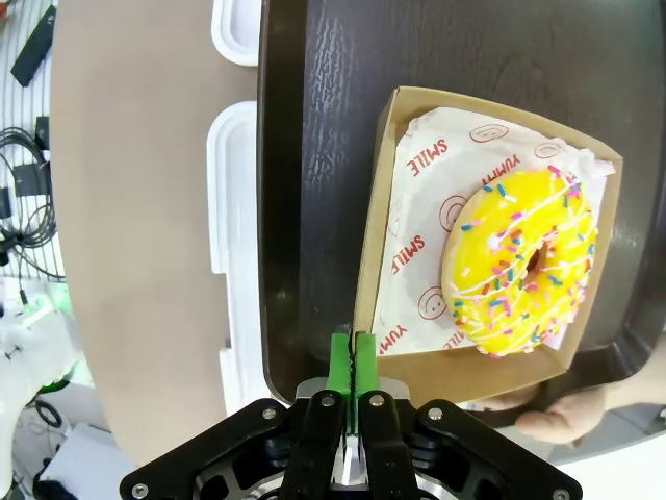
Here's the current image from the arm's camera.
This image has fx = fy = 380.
[request] does the camera sit more than 17 cm from the point at <77, 69>
[reply] yes
[request] How far is the point at <61, 420> from where the picture was taken (centimetres)? Digits only.
[reply] 169.3
[request] Depth comparison between the point at <41, 274> and the point at <245, 61>: which is farther?
[reply] point at <41, 274>
[request] Say the depth of the point at <202, 43>. (Unit: centimetres) Digits only.
[reply] 34.0
